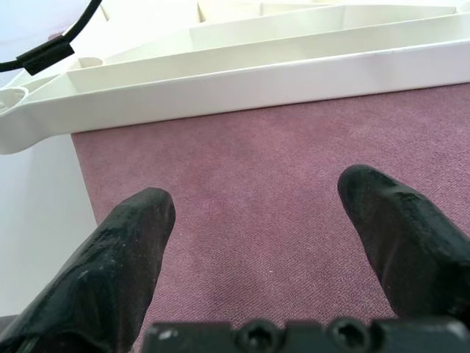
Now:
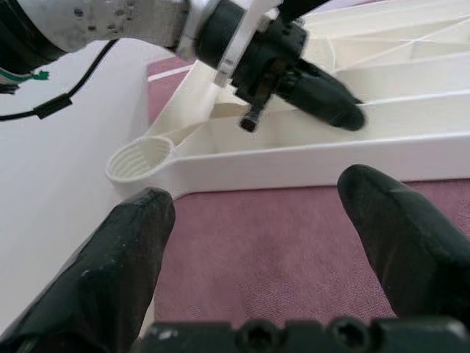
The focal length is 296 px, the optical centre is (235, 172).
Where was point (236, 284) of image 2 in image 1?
hidden
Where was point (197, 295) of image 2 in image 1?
hidden
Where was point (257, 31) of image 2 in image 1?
out of view
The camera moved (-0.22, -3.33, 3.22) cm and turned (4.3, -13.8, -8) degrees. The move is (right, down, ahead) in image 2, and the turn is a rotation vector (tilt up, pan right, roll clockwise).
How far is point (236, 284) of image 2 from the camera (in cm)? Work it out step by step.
In image 1: hidden, so can't triangulate
Estimated depth ≈ 17.2 cm
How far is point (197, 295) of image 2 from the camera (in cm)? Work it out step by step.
In image 1: hidden, so can't triangulate
Estimated depth ≈ 16.9 cm
